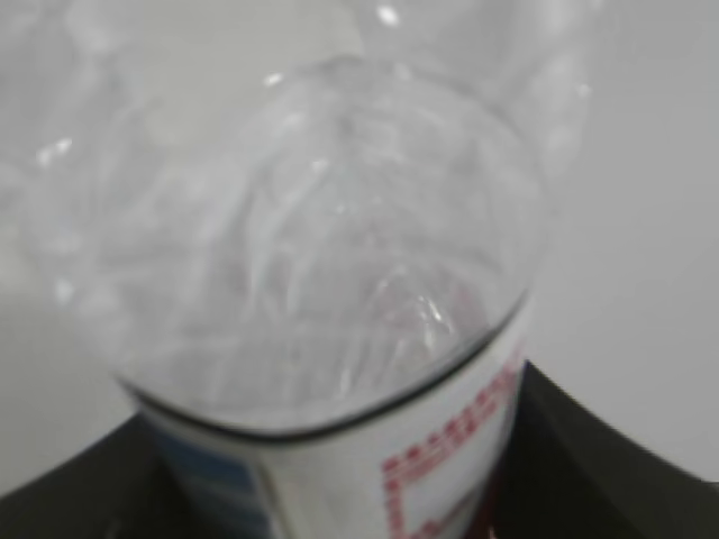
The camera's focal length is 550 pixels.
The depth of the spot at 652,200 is 33.4 centimetres.
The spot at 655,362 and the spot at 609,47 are 19.4 centimetres apart.
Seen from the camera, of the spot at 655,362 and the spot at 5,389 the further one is the spot at 655,362.
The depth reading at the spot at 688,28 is 33.6 centimetres.
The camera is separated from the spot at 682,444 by 31.6 centimetres.
